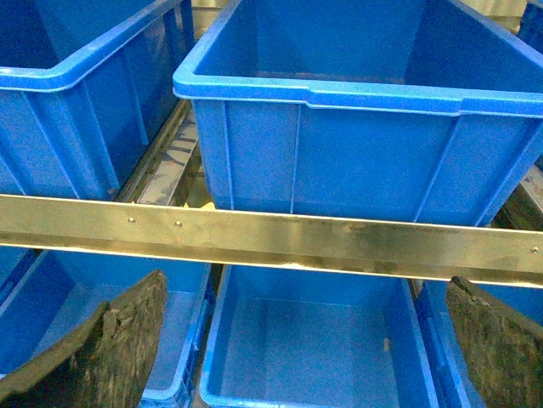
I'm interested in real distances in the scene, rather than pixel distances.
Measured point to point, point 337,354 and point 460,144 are 66.0 cm apart.
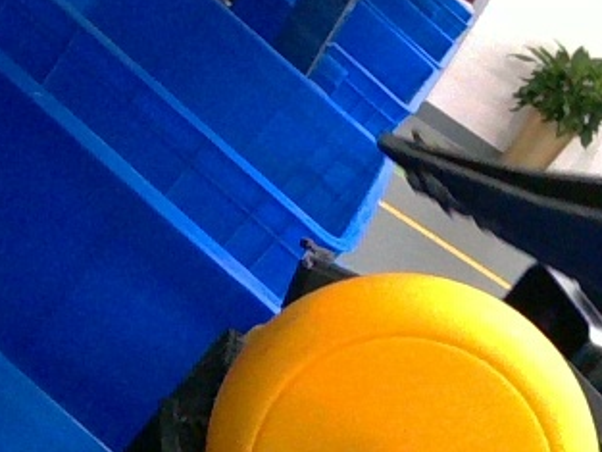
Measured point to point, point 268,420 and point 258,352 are 0.7 cm apart.
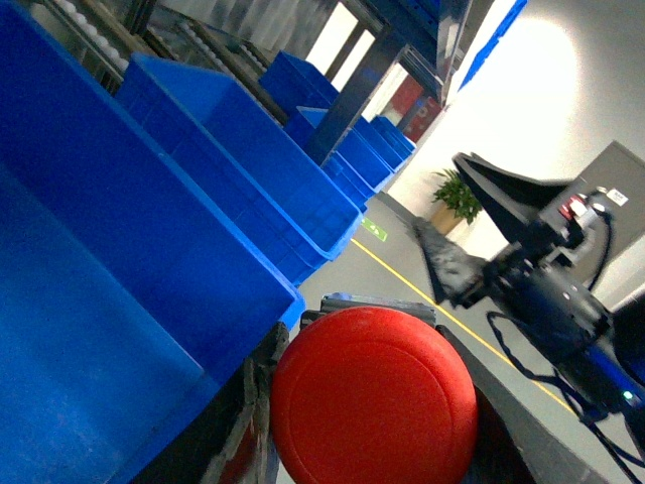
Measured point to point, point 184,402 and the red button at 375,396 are 43.4 cm apart.
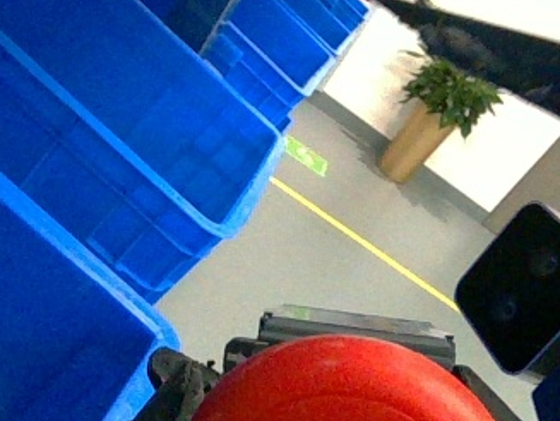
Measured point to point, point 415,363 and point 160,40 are 76.3 cm apart.
